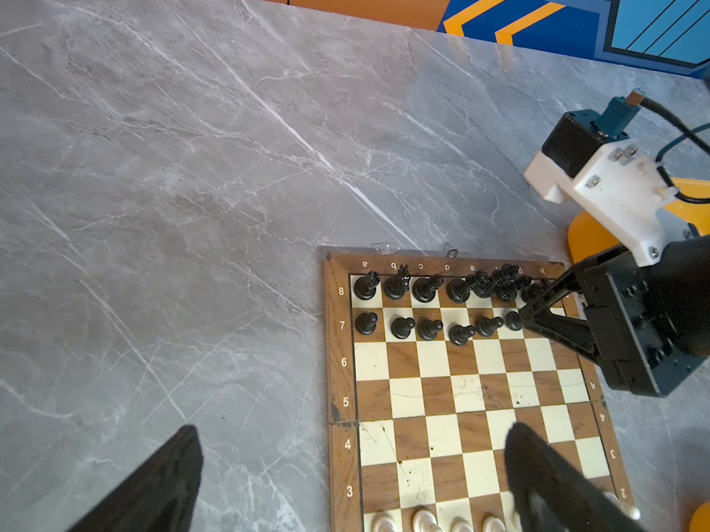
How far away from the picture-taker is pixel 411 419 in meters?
0.245

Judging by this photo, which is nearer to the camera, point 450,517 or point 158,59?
point 450,517

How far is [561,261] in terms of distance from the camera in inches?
13.86

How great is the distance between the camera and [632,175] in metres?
0.185

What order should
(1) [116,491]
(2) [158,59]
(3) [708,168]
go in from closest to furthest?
(1) [116,491] < (2) [158,59] < (3) [708,168]

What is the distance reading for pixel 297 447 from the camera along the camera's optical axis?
23.5cm

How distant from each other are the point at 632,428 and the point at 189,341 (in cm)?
38.9

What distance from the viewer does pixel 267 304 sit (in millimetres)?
263

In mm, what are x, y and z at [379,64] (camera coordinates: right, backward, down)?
(29, -387, -226)

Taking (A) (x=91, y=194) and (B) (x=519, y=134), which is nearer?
(A) (x=91, y=194)

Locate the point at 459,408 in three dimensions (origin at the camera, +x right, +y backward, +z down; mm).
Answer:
(80, -256, 101)

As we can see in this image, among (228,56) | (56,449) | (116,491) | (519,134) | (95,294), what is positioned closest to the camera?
(116,491)

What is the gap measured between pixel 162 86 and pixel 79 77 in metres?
0.066

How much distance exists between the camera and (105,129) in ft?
0.914

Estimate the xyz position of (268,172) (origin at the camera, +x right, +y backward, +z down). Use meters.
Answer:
(-0.080, -0.302, -0.081)

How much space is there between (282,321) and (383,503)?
13.6 centimetres

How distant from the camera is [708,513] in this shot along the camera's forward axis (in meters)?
0.283

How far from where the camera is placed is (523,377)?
10.95 inches

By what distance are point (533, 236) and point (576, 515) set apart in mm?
331

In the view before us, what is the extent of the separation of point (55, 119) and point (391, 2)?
384mm

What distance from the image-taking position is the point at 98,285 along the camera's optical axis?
239 millimetres

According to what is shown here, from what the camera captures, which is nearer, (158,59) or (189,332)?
(189,332)

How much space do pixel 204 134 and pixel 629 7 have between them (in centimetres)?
59.2
